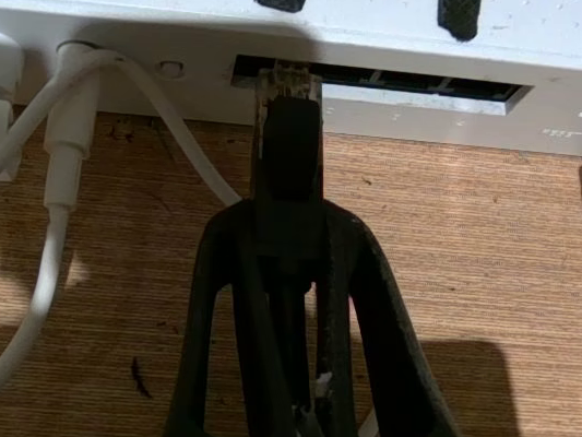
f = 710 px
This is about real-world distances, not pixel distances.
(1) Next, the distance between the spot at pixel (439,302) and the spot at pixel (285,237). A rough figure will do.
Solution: Approximately 5 cm.
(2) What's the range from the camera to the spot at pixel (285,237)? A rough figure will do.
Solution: Approximately 10 cm.
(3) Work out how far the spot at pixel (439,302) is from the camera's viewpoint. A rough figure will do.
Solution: Approximately 14 cm.
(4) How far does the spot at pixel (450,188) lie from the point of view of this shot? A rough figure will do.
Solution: Approximately 15 cm.
